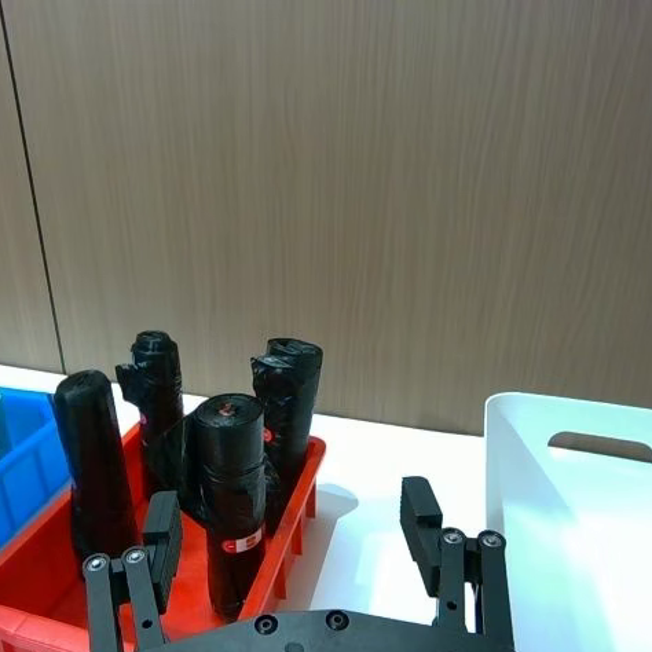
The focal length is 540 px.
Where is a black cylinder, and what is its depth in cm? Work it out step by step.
Pixel: (105, 528)
Opposite edges: (69, 468), (122, 460)
Span in the image = √((122 − 69)² + (468 − 460)²) = 54 px
True span ≈ 3.6 cm
Depth = focal length × true span / span in the image = 540 × 3.6 / 54 = 36.0 cm
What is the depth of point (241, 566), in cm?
36.0
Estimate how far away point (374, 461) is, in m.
0.573
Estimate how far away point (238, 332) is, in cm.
65.5
